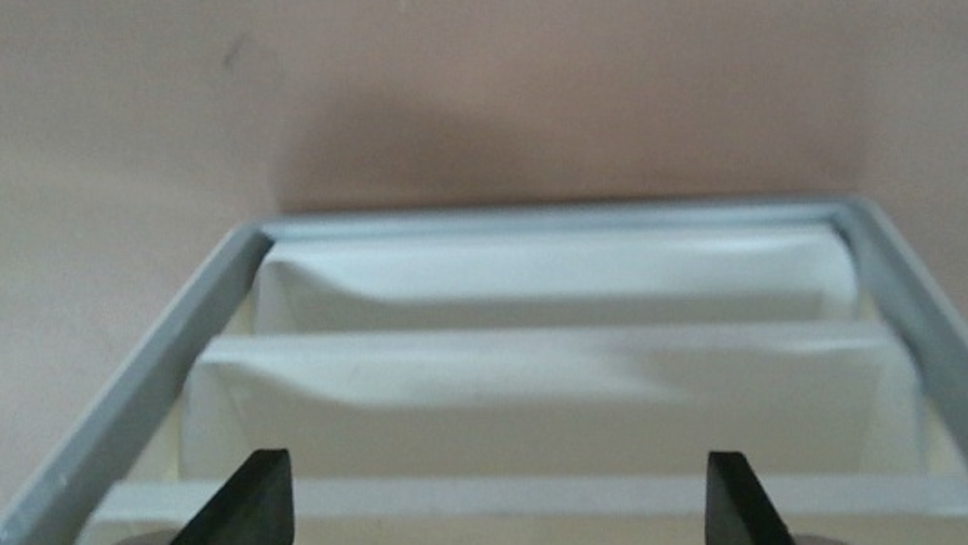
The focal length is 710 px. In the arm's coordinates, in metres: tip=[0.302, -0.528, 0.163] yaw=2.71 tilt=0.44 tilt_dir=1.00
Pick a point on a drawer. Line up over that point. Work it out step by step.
Drawer: pixel (538, 500)
Going straight down, the gripper lands at: (541, 171)
Error right in the picture ≈ 0.008 m
Error up in the picture ≈ -0.018 m
Picture right, in the arm's axes = (cos(yaw), sin(yaw)) = (cos(2.71), sin(2.71)) = (-0.908, 0.418)
Picture up, in the arm's axes = (-sin(yaw), cos(yaw)) = (-0.418, -0.908)
Move = error right · picture right + error up · picture up = 0.008 · (-0.908, 0.418) + (-0.018) · (-0.418, -0.908) = (0.000, 0.020) m
Target = tip + move = (0.302, -0.528) + (0.000, 0.020) = (0.302, -0.508) m
Distance to move = √(0.000² + 0.020²) = 0.02000 m
Already lined up (within 0.02 m)? 0.02000 ≥ 0.02, so no
